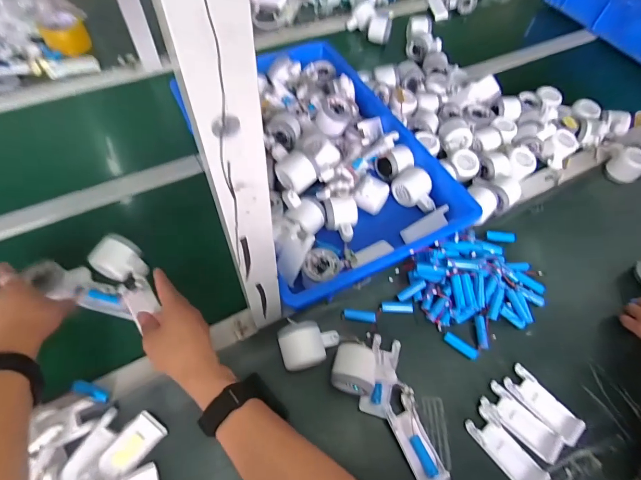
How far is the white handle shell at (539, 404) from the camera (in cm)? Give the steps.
Opposite edges: (506, 378), (576, 442)
True size ≈ 13.0 cm
Size in the image = sqrt((576 - 506)^2 + (442 - 378)^2) = 95 px
Focal length ≈ 360 px
Distance from the camera = focal length * true size / size in the image = 360 * 13.0 / 95 = 49.3 cm
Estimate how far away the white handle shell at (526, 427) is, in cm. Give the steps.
Opposite edges: (481, 398), (556, 460)
True size ≈ 13.1 cm
Size in the image = sqrt((556 - 481)^2 + (460 - 398)^2) = 97 px
Distance from the camera = focal length * true size / size in the image = 360 * 13.1 / 97 = 48.6 cm
